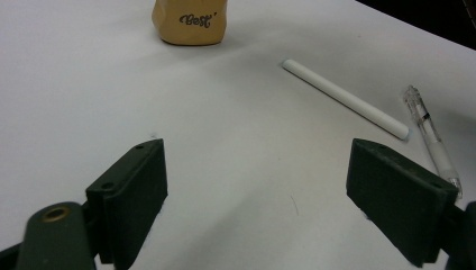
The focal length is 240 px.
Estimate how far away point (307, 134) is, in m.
0.21
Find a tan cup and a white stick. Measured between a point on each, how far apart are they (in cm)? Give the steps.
Tan cup: pixel (189, 20), depth ≈ 25.3 cm
White stick: pixel (357, 105), depth ≈ 24.1 cm
Difference across the image ≈ 19.2 cm
Depth difference = 25.3 − 24.1 = 1.2 cm
Distance = √(difference across the image² + depth difference²) = √(19.2² + 1.2²) = 19.2 cm
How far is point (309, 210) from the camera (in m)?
0.16
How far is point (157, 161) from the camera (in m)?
0.09
